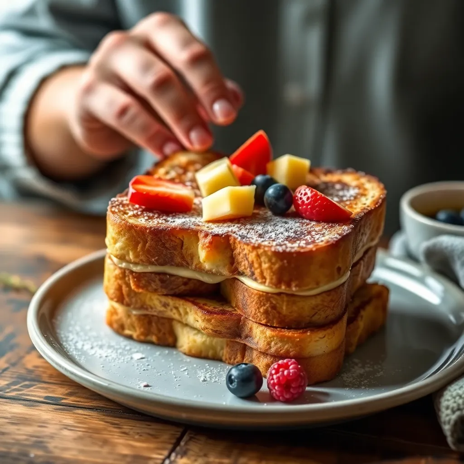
The physical width of the stack of french toast comes out to 11.9 cm.
Side to side, the width of the blueberry at (244, 380) is about 1.4 cm.
Based on the photo, the length of the butter cube at (229, 203) is estimated at 2.3 cm.
The 3D distance between the strawberry slice at (160, 194) and the butter cube at (229, 203) comes to 3.6 cm.
From the viewpoint of this photo, the strawberry slice at (160, 194) is 42.3 cm away.
